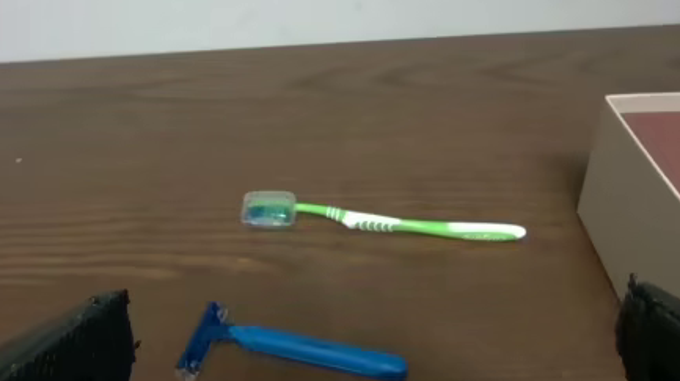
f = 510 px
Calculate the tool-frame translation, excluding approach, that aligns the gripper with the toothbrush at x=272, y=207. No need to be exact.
Move 6 centimeters left and 13 centimeters down.
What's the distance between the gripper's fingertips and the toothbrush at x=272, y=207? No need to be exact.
About 26 centimeters straight-line.
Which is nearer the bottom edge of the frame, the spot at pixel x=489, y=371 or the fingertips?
The spot at pixel x=489, y=371 is closer to the bottom edge than the fingertips.
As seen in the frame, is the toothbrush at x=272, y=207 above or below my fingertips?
The toothbrush at x=272, y=207 appears above the fingertips in the frame.
